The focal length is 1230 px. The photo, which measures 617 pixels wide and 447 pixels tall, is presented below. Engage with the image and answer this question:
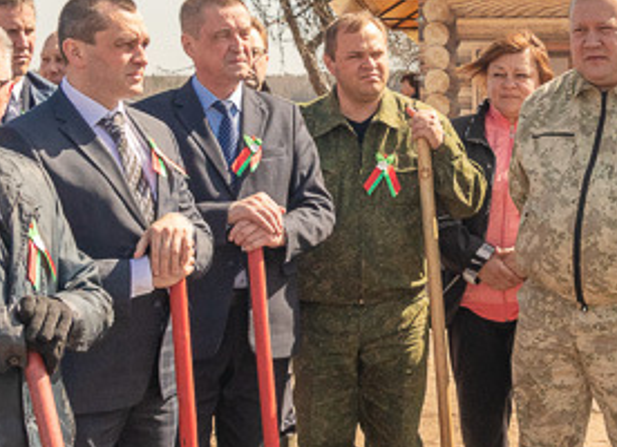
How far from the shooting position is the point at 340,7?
568 inches

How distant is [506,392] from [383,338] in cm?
79

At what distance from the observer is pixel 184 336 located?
3.87 metres

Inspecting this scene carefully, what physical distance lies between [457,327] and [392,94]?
109 cm

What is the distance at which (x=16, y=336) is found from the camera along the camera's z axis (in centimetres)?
302

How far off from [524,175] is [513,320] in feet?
2.49

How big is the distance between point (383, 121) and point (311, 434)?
135 centimetres

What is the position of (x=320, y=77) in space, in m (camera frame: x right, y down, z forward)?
(0.17, -1.86, 16.04)

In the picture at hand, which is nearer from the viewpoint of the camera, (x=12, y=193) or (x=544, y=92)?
(x=12, y=193)

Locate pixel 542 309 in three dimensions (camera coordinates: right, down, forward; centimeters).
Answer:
(92, 34, 479)

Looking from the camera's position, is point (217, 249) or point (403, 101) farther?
point (403, 101)

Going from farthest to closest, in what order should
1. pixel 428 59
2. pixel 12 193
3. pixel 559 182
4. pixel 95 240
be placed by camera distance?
pixel 428 59 → pixel 559 182 → pixel 95 240 → pixel 12 193

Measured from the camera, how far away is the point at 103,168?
13.0 ft

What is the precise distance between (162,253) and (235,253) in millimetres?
823

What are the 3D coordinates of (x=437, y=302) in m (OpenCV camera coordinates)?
(0.53, 0.33, 5.05)

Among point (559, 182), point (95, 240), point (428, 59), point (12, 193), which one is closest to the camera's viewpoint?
point (12, 193)

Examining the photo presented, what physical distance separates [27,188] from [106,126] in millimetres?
707

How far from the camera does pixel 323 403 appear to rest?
16.8 ft

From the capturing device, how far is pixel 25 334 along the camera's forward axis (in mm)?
3036

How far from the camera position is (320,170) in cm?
508

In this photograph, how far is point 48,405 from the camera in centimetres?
308

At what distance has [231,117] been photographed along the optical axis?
476cm

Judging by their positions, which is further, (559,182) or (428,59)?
(428,59)
